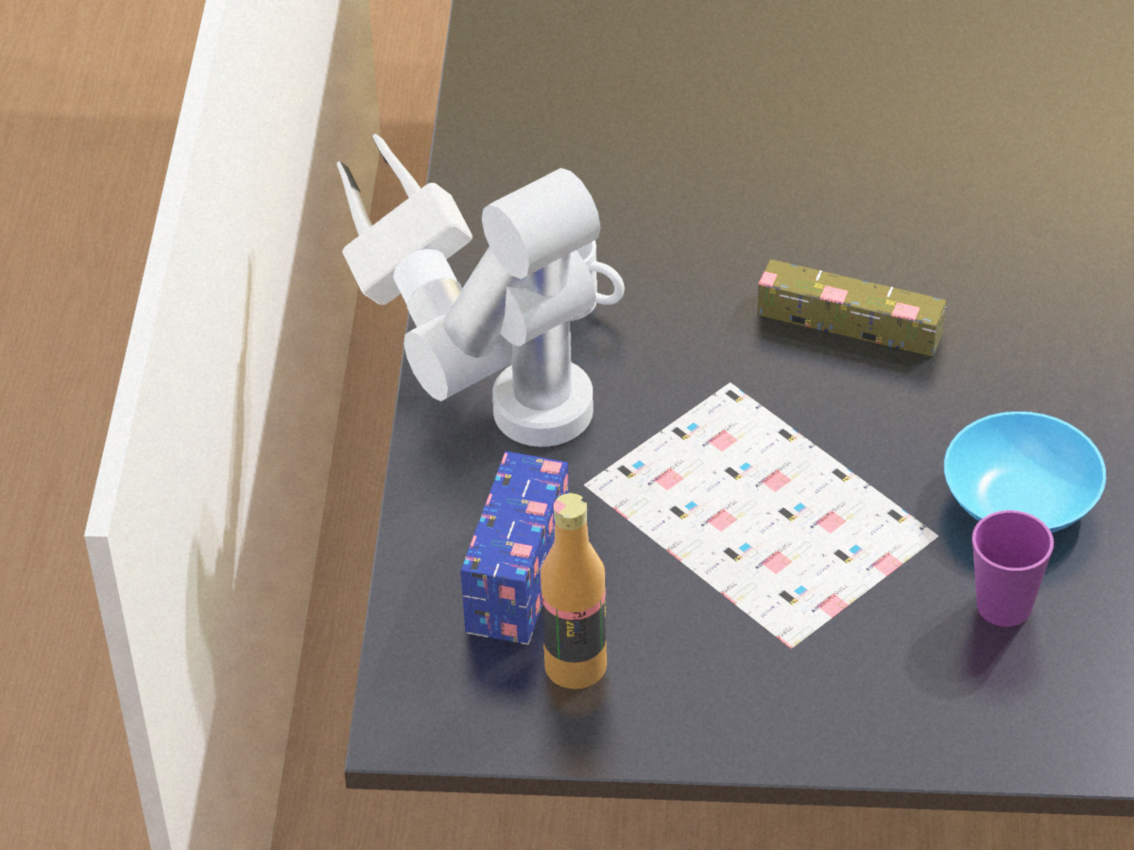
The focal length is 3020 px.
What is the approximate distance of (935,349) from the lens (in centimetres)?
319.8

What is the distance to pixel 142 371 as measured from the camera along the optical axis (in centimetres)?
273.6

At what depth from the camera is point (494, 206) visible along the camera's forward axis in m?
2.91

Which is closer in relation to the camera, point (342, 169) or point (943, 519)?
point (943, 519)

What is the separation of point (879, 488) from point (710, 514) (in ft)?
0.58

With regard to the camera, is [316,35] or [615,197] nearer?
[615,197]

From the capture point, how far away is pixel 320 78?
3.79m

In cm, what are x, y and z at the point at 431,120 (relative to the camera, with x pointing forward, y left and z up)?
(445.6, 20.0, 45.0)

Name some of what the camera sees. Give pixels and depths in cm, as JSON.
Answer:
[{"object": "bottle", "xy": [573, 601], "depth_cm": 280.7}, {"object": "box", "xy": [851, 307], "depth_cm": 318.8}]

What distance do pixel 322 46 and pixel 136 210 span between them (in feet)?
2.10

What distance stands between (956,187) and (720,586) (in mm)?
646

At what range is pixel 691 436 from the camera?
123.09 inches

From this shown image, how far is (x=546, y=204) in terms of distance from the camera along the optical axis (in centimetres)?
291.3

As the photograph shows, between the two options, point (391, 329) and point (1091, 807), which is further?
point (391, 329)

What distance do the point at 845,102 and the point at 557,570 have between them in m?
0.92

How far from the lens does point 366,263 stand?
3.17m

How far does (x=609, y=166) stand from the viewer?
3417mm

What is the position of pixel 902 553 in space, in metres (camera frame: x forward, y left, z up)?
(3.010, -0.335, -0.129)
